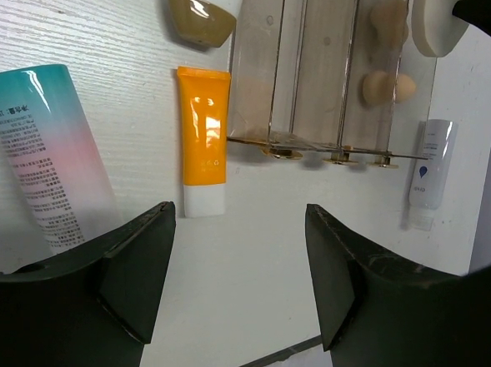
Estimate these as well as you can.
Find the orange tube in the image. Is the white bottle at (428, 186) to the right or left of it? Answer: right
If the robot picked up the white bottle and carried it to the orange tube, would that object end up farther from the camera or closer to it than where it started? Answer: closer
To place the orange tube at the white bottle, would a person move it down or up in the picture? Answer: down
